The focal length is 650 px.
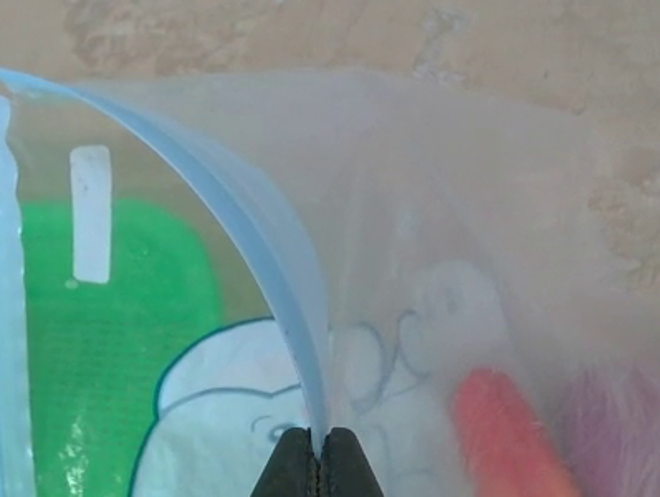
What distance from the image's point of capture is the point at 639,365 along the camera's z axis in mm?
322

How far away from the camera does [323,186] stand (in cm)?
38.6

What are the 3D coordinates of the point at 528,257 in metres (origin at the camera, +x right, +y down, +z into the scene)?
(0.105, 0.005, 0.347)

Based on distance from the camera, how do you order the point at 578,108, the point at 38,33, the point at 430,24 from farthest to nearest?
the point at 38,33, the point at 430,24, the point at 578,108

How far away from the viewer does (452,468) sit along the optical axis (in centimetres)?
32.5

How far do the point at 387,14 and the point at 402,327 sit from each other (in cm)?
20.2

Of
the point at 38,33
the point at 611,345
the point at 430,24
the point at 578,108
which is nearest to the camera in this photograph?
the point at 611,345

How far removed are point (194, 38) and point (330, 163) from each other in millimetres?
148

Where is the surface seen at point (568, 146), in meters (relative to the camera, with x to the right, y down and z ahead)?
(0.131, -0.056, 0.362)

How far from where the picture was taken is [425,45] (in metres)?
0.401

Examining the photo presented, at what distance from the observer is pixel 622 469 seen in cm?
30.9

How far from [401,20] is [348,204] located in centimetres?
12.7

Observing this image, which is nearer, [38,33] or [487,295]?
[487,295]

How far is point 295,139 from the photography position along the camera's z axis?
0.403 metres

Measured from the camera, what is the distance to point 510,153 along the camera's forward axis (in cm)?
37.0

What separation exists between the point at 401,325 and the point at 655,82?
19.2 centimetres

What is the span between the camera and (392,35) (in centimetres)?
40.9

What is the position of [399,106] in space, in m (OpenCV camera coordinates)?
(0.042, -0.086, 0.396)

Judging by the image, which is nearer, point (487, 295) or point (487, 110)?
point (487, 295)

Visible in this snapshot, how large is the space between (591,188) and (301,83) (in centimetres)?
18.6

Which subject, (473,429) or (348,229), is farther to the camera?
(348,229)

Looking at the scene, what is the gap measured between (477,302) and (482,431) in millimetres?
66

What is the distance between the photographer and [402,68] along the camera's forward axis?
0.402 m
